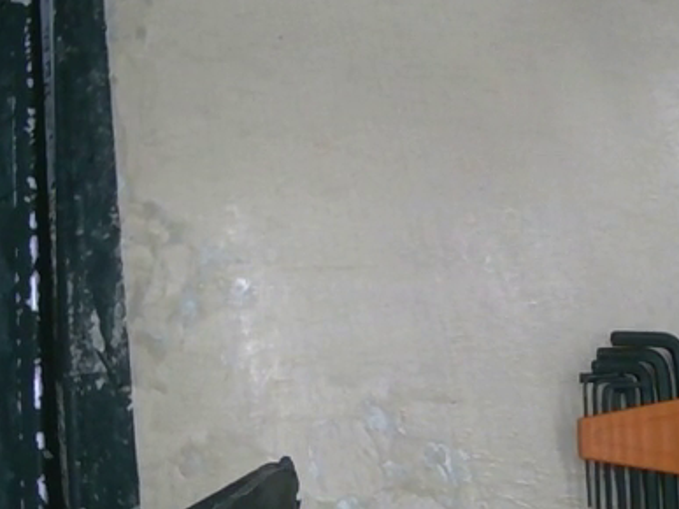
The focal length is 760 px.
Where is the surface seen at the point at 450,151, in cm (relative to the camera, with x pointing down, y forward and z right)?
(-4.8, 35.4, 5.2)

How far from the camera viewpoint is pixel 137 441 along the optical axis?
1.142 ft

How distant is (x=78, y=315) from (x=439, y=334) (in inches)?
6.66

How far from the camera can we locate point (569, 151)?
13.27 inches

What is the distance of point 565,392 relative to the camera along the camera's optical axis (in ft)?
0.98

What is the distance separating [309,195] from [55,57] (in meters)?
0.17

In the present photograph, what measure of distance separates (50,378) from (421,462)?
174mm

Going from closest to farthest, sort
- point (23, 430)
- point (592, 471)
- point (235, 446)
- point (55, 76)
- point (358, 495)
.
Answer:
point (592, 471) → point (358, 495) → point (235, 446) → point (23, 430) → point (55, 76)

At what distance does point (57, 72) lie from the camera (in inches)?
17.11

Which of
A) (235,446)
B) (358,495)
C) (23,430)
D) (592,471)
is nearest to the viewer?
(592,471)

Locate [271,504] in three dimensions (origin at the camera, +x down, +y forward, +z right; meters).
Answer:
(0.042, 0.131, -0.011)

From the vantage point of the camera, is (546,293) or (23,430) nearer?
(546,293)

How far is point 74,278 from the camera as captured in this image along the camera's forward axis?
1.273 ft

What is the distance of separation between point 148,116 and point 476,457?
9.24 inches

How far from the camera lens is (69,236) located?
39.7 centimetres

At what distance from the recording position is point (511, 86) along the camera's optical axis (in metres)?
0.36

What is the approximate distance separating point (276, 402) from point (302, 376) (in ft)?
0.05

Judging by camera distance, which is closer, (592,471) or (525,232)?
(592,471)

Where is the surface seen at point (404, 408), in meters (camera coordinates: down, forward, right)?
(0.064, 0.318, 0.028)

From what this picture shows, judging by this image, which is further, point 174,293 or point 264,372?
point 174,293

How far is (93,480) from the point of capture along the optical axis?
13.69 inches

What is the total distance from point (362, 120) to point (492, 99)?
6.3 centimetres

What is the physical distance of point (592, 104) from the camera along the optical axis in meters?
0.34
